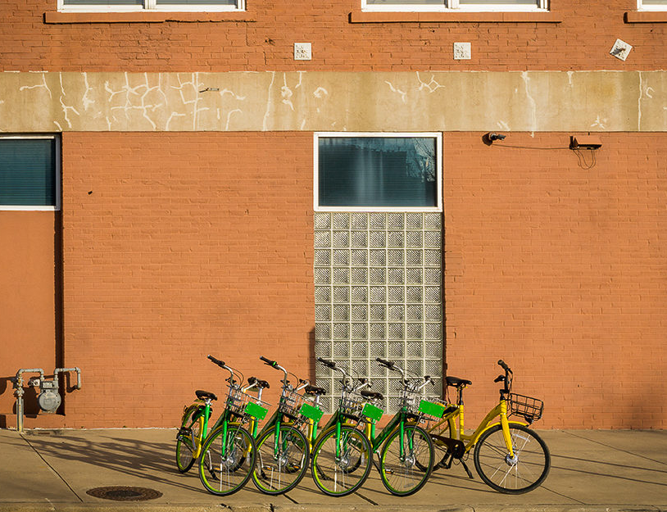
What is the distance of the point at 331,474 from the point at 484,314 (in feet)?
12.8

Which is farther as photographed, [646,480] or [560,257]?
[560,257]

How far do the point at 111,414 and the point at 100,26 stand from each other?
5002 mm

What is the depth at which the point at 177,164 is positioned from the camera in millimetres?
12340

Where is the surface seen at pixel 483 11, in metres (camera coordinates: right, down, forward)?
(1.97, -3.20, 12.37)

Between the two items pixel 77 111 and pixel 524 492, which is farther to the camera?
pixel 77 111

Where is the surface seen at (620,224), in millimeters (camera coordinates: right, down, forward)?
(3729, -404, 12257)

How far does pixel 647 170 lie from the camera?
40.3 ft

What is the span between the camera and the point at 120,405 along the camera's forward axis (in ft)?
40.2

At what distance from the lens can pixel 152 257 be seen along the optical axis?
485 inches

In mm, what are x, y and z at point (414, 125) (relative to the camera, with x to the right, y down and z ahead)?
(1050, -1694, 12345)

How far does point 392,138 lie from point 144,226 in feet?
11.2

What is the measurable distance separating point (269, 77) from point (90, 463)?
530 centimetres

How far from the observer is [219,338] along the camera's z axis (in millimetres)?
12262

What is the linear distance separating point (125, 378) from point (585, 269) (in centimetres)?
607

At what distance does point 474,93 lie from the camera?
1231cm

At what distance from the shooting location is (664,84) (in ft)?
40.4

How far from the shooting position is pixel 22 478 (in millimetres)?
9298

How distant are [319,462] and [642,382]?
5205 mm

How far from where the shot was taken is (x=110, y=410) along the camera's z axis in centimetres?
1226

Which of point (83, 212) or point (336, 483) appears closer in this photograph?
point (336, 483)
